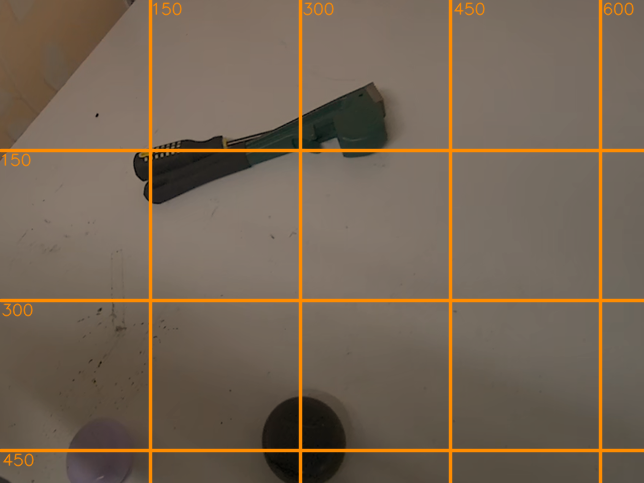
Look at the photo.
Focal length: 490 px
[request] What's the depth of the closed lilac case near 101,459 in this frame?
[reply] 29.6 cm.
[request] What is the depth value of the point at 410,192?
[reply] 40.0 cm.
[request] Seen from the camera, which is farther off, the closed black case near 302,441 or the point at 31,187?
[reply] The point at 31,187.
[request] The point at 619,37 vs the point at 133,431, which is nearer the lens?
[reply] The point at 133,431.
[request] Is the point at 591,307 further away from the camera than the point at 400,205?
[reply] No.
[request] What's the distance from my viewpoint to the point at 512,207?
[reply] 37.5 cm.
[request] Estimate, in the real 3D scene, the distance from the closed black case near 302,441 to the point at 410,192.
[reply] 19.6 cm.
